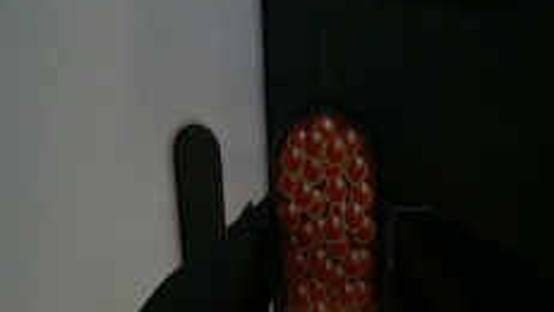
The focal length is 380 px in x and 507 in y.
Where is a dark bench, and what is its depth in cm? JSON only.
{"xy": [456, 145], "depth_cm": 17.2}
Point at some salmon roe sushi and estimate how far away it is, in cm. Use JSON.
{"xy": [324, 236], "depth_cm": 12.5}
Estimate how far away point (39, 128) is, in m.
0.19
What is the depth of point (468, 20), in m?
0.16
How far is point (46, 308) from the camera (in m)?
0.20
